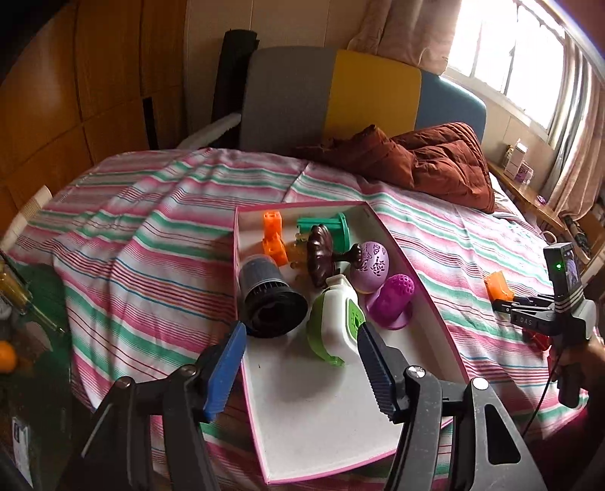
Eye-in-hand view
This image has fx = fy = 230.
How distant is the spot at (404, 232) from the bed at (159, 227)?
37.2 centimeters

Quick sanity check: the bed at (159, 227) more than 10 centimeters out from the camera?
yes

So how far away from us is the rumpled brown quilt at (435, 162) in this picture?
43.7 centimeters

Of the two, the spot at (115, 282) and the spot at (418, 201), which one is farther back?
the spot at (418, 201)

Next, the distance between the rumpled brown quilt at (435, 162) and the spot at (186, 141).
72.3 centimeters

